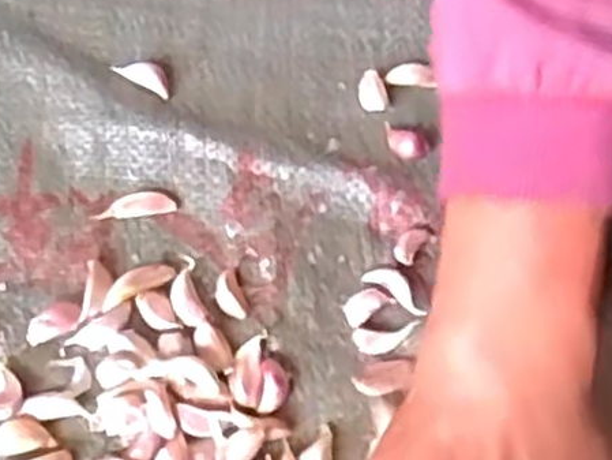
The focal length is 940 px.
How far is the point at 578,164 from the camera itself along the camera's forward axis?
33.3 centimetres

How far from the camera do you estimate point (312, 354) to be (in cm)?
37.9

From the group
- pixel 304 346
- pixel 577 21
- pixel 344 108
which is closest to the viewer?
pixel 577 21

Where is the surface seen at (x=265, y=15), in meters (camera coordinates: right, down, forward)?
(-0.020, -0.101, 0.447)

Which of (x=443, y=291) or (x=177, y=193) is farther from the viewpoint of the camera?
(x=177, y=193)

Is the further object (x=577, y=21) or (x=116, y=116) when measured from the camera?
(x=116, y=116)

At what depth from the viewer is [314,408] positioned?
1.219ft

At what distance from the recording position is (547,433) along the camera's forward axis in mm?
333

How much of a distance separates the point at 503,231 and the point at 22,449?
18.9 centimetres

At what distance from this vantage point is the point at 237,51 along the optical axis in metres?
0.439

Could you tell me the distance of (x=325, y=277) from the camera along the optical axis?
396 mm

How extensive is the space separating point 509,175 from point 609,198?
3.4cm

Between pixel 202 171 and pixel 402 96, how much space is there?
0.102 m

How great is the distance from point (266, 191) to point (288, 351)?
0.234ft

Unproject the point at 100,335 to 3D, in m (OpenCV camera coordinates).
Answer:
(-0.080, 0.041, 0.362)

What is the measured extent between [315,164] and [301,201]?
0.017 metres

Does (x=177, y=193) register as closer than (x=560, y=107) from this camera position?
No

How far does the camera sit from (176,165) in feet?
1.321

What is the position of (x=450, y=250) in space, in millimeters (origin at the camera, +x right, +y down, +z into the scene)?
(50, 7, 348)

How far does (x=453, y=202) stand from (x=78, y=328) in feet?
0.486

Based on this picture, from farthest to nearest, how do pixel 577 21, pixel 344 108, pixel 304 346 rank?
pixel 344 108 > pixel 304 346 > pixel 577 21

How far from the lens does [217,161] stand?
0.404 metres

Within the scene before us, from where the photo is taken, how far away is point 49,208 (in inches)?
15.20
